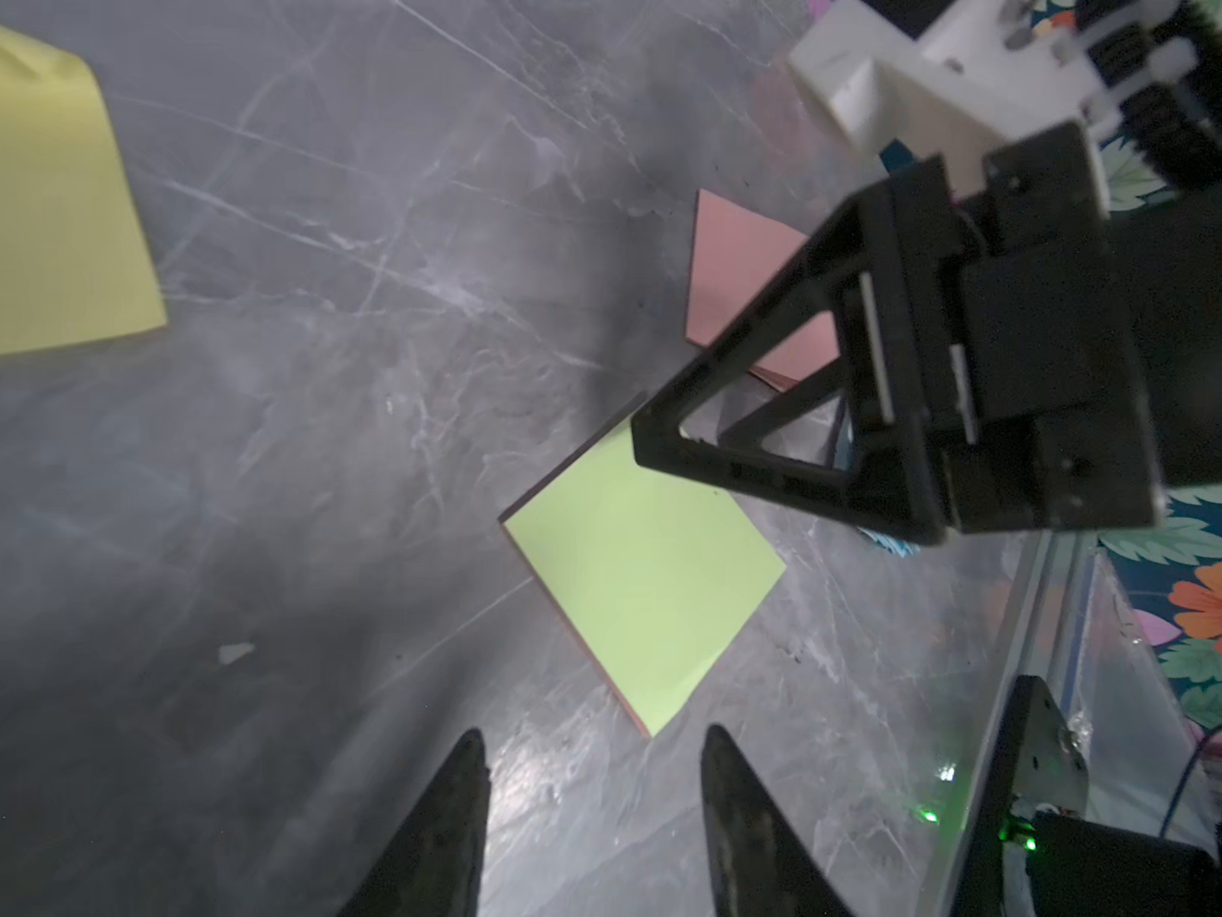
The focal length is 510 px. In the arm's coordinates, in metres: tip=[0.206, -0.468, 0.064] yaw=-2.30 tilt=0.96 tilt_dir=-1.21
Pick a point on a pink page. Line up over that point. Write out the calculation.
Pink page: at (742, 243)
Where the gripper would land: (503, 726)
Error right in the picture ≈ 0.103 m
Error up in the picture ≈ 0.185 m
Picture right, in the arm's axes = (cos(yaw), sin(yaw)) = (cos(-2.30), sin(-2.30)) = (-0.666, -0.746)
Picture up, in the arm's axes = (-sin(yaw), cos(yaw)) = (0.746, -0.666)
Move = error right × picture right + error up × picture up = 0.103 × (-0.666, -0.746) + 0.185 × (0.746, -0.666) = (0.069, -0.200) m
Target = tip + move = (0.206, -0.468) + (0.069, -0.200) = (0.275, -0.668) m
Length of the move = √(0.069² + (-0.200)²) = 0.212 m
Lined up already (within 0.02 m)? 0.212 ≥ 0.02, so no
